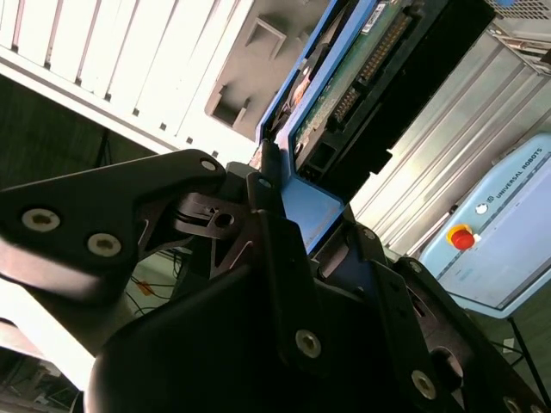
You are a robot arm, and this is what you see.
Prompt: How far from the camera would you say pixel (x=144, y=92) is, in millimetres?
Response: 447 millimetres

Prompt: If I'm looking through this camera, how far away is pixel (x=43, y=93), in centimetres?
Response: 44.6 centimetres

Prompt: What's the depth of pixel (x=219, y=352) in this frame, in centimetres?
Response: 6.2 centimetres

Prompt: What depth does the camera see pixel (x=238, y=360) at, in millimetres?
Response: 63 millimetres

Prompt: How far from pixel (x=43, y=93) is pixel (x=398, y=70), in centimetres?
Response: 49.3 centimetres

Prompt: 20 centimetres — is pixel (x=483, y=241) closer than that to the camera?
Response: nope

